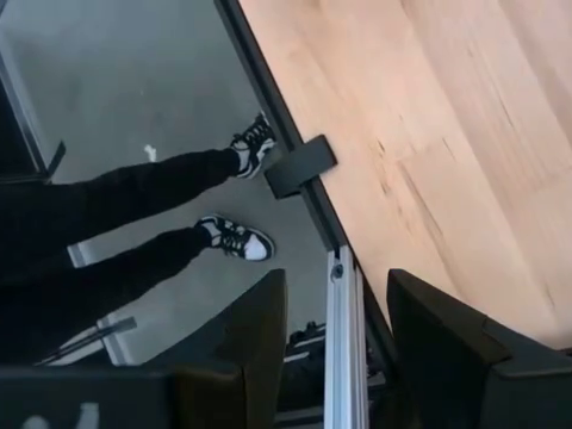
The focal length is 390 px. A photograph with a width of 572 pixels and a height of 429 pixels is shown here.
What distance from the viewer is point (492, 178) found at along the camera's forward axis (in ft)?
0.750

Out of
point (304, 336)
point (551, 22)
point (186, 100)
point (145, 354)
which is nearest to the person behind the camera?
point (551, 22)

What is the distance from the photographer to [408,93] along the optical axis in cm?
24.7

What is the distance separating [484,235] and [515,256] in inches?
0.85

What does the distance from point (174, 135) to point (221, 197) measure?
310mm

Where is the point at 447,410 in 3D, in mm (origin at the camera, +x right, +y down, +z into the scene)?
(31, 37, 71)

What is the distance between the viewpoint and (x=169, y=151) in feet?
4.870

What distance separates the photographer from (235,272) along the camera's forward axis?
4.496ft

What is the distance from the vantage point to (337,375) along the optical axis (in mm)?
231

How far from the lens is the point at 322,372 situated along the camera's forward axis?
343 mm

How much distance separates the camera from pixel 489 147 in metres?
0.227

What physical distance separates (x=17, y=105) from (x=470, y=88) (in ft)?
7.474

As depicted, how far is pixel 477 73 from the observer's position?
224mm

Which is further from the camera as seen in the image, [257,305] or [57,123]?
[57,123]

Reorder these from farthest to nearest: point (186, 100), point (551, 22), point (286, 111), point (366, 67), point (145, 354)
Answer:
point (145, 354), point (186, 100), point (286, 111), point (366, 67), point (551, 22)

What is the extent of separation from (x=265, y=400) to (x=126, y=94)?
5.545 ft

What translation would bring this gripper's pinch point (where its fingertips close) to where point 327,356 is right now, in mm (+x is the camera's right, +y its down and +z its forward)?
(10, 70, 134)

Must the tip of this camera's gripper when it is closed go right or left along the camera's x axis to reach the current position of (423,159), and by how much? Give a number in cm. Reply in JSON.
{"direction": "right", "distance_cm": 7.4}

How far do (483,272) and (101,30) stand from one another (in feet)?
5.794

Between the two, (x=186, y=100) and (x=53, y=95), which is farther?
(x=53, y=95)

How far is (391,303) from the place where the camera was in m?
0.101

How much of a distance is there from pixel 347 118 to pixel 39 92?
2.075 meters

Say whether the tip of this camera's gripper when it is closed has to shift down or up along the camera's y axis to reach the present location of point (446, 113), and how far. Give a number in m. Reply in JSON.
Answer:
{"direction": "up", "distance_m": 0.083}

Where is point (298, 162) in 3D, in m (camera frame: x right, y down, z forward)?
(0.010, -0.039, 0.290)

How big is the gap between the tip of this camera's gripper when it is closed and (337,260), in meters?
0.183

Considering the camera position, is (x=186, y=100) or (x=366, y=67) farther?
(x=186, y=100)

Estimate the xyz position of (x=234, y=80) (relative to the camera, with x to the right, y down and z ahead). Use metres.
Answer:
(-0.166, -0.434, 1.269)
